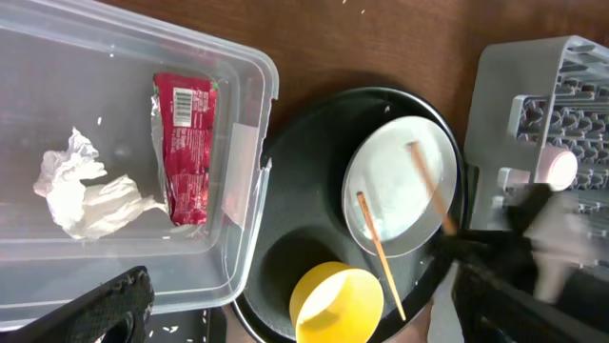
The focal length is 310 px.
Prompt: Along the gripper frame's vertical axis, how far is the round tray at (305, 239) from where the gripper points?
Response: down 17 cm

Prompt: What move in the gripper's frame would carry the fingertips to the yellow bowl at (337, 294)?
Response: right 4 cm, down 25 cm and forward 22 cm

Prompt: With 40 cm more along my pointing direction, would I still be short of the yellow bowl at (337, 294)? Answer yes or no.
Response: no

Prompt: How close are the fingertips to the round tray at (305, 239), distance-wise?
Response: 28 cm

